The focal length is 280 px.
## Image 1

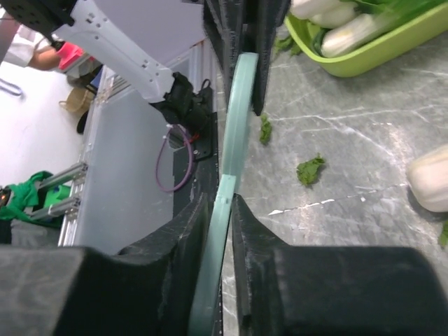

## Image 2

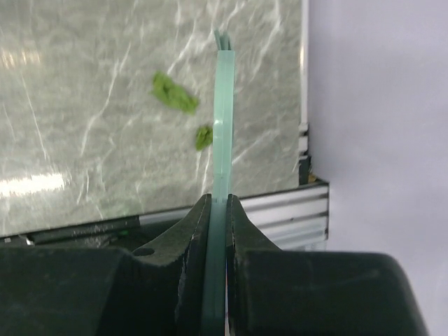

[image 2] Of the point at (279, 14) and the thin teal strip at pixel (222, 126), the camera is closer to the thin teal strip at pixel (222, 126).
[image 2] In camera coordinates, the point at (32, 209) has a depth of 0.30 m.
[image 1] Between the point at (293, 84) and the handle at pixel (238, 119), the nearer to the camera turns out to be the handle at pixel (238, 119).
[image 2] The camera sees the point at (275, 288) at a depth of 0.03 m.
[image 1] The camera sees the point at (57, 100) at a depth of 2.45 m.
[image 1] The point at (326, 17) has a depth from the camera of 0.45 m.
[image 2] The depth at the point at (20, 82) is 0.27 m.
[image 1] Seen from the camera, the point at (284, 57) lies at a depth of 0.60 m.
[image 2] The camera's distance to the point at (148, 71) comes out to 0.30 m.
